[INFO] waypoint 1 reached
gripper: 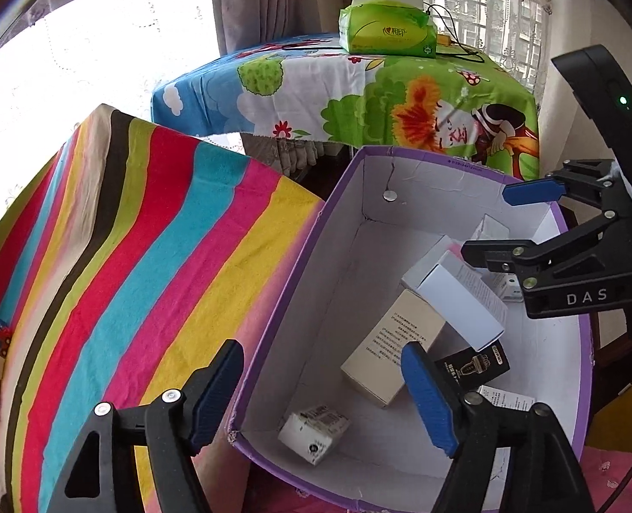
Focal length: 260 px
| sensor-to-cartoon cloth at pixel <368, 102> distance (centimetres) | 29.5 |
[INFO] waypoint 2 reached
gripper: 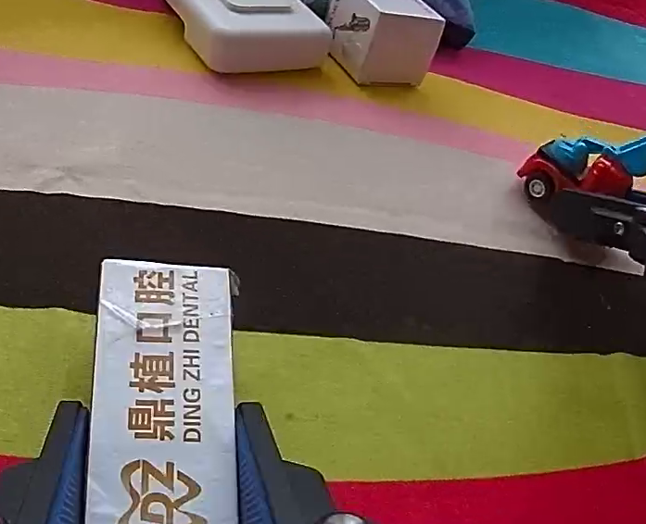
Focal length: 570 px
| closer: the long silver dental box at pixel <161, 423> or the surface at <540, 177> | long silver dental box at pixel <161, 423> |
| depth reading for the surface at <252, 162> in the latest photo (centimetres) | 20.1 |
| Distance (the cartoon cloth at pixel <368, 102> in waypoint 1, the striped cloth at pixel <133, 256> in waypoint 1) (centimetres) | 33.4 |
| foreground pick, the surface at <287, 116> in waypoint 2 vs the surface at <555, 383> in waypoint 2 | surface at <555, 383> in waypoint 2 |
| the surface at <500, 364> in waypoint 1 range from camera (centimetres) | 18.1 |
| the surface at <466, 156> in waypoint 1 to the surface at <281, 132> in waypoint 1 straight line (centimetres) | 27.9 |
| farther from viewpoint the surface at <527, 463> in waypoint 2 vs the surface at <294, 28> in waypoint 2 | surface at <294, 28> in waypoint 2 |
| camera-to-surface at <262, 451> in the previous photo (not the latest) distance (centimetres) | 12.0 |
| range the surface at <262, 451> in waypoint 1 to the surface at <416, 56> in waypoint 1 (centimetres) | 46.2 |
